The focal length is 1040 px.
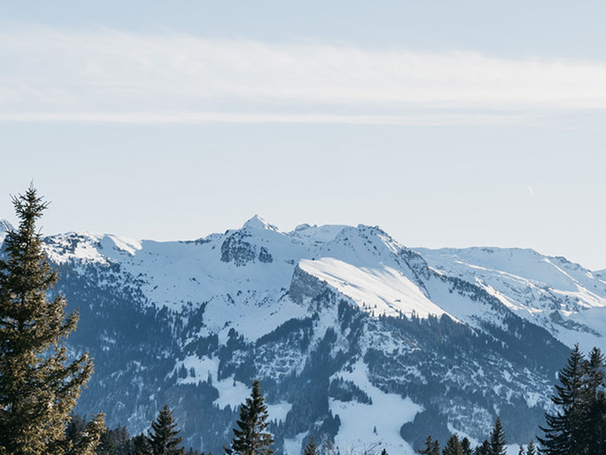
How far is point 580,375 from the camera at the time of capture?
231 feet

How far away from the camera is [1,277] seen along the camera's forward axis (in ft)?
63.8

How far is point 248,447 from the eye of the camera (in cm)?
5170

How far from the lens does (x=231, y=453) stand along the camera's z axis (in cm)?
5286

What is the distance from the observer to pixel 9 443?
18499 millimetres

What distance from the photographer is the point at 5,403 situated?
61.8ft

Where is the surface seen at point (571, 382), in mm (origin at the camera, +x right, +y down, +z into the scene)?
(18362, 10588, 69204)

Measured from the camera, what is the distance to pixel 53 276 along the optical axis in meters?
19.9

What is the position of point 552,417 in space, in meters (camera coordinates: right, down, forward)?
(17.57, 13.39, 71.44)

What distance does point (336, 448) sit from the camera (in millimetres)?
29046

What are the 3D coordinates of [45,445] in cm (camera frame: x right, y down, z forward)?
(-451, 388, 1877)

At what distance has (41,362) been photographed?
758 inches
